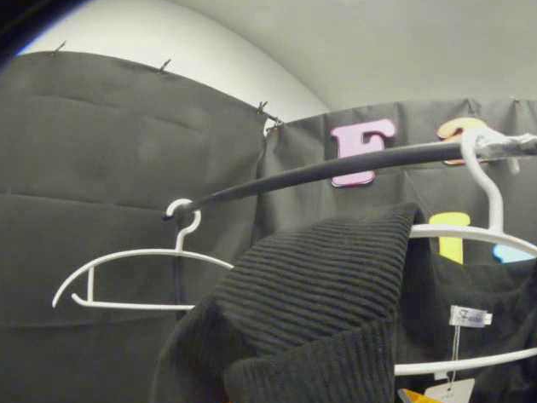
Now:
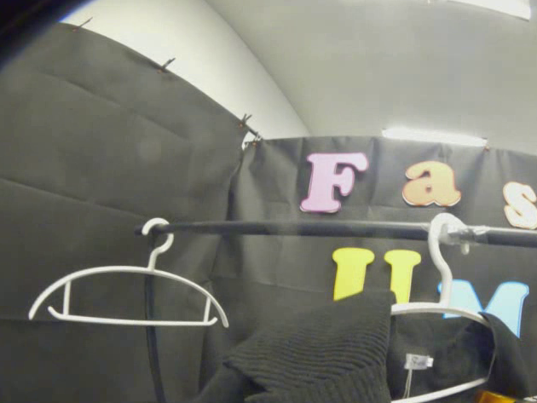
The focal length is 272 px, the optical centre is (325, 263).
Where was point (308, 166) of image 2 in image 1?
[334, 140]
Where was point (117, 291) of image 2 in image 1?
[148, 288]
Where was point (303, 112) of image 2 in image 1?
[326, 97]
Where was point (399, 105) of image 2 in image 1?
[415, 74]
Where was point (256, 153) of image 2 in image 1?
[278, 137]
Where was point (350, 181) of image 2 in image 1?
[378, 150]
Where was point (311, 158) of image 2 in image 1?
[335, 132]
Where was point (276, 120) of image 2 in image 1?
[298, 107]
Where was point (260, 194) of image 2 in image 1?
hidden
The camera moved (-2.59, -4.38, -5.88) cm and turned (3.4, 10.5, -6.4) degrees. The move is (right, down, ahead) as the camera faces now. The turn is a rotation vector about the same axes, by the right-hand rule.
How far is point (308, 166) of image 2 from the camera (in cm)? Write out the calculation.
Match in image 1: (334, 140)
Lens distortion: too large to triangulate
Estimated depth ≈ 116.7 cm
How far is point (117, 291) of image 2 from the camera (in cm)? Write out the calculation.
Match in image 1: (148, 288)
Lens distortion: too large to triangulate
Estimated depth ≈ 76.2 cm
